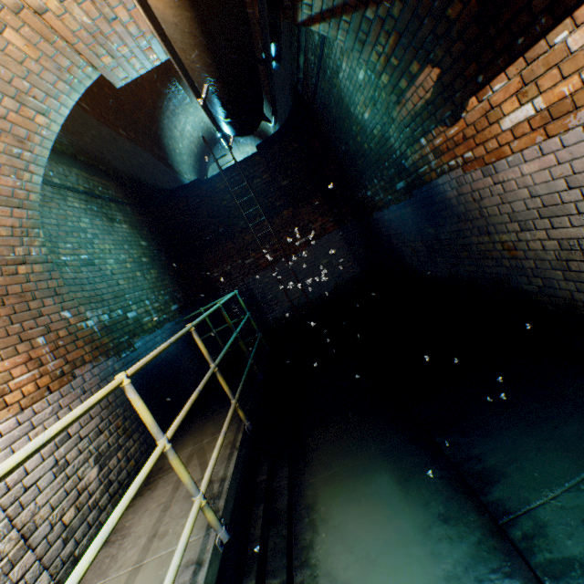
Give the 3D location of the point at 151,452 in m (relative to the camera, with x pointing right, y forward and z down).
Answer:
(-1.76, 3.68, 2.02)

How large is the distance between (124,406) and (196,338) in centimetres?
151

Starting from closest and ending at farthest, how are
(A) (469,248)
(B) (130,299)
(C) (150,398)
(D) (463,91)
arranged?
1. (D) (463,91)
2. (A) (469,248)
3. (C) (150,398)
4. (B) (130,299)

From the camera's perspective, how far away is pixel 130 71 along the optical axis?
9.59ft

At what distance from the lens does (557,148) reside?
191 cm

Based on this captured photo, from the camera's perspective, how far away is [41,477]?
2432 mm

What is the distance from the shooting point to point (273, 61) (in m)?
3.21

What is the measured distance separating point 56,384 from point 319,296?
5.93 metres

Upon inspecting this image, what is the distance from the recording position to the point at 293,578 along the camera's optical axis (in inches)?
96.4

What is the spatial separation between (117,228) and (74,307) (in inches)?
98.5

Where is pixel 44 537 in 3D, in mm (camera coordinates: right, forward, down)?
(-1916, 2258, 1902)

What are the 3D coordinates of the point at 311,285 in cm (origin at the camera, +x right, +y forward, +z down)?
(53, 785, -18)

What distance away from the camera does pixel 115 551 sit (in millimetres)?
2295

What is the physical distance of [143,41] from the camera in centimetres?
269

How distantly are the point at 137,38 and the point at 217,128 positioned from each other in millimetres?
1330

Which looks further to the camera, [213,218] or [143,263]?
[213,218]

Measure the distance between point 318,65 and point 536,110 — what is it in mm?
4175

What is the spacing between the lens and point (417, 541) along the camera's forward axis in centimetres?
226

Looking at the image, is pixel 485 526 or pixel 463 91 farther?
pixel 463 91

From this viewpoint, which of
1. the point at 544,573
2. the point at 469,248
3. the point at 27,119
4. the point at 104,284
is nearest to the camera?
the point at 544,573

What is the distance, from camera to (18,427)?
244cm

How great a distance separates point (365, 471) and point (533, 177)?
3.09m
